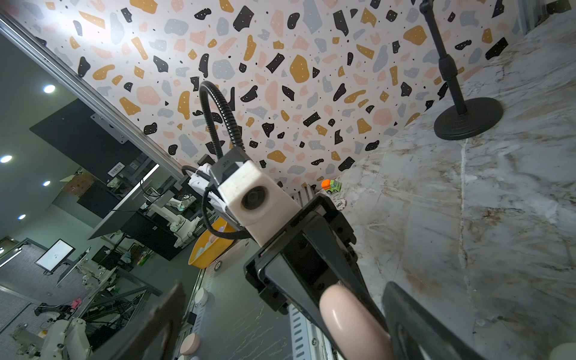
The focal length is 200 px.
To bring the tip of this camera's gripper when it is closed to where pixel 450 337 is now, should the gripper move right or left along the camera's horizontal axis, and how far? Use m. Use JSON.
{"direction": "right", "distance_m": 0.052}

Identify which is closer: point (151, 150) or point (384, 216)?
point (384, 216)

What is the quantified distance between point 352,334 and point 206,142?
0.650 m

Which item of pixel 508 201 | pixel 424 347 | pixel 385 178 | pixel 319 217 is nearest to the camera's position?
pixel 424 347

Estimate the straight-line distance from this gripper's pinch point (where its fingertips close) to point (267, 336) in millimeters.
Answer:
428

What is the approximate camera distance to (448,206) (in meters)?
0.359

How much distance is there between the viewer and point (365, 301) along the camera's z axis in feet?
0.393

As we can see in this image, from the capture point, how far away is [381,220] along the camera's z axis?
0.431m

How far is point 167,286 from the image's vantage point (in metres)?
2.878

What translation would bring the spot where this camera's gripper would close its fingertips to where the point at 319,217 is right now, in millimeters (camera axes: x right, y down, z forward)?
(31, -19, 76)

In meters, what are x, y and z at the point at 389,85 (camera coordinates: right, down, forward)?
(0.317, -0.259, 0.603)

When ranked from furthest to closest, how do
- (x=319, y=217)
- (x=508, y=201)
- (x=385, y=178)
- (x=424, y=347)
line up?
(x=385, y=178) > (x=508, y=201) > (x=319, y=217) > (x=424, y=347)

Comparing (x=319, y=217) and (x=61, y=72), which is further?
(x=61, y=72)

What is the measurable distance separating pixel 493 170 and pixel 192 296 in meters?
0.923

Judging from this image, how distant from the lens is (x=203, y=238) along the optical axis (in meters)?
0.921

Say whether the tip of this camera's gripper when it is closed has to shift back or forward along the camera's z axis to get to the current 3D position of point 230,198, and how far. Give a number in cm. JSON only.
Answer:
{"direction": "forward", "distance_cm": 3.5}

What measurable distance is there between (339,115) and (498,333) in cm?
54.0

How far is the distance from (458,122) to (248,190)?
525 millimetres

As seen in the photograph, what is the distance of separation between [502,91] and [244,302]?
2.547ft

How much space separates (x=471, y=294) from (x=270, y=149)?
55.4 cm

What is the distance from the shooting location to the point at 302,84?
597 millimetres

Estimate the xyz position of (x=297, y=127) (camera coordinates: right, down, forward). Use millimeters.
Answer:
(45, -152, 647)

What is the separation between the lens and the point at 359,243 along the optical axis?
0.431m

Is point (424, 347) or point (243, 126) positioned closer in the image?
point (424, 347)

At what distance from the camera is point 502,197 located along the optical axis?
1.031ft

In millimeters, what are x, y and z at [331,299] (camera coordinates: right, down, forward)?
(26, 62, 110)

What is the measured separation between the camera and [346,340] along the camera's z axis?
97mm
